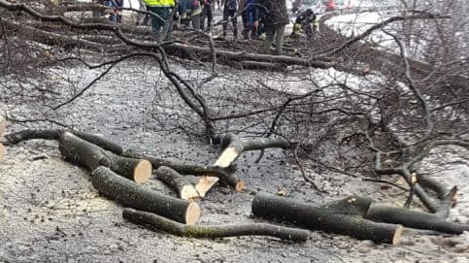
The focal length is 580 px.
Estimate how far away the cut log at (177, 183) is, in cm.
471.1
